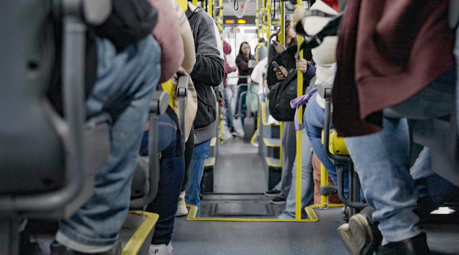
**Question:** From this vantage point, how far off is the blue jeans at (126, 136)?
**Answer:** 280 cm

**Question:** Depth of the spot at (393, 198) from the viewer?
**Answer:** 289 cm

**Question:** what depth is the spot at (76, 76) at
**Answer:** 252 cm

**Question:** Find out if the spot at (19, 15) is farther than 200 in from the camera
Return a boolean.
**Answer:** False

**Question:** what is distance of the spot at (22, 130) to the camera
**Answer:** 254 cm

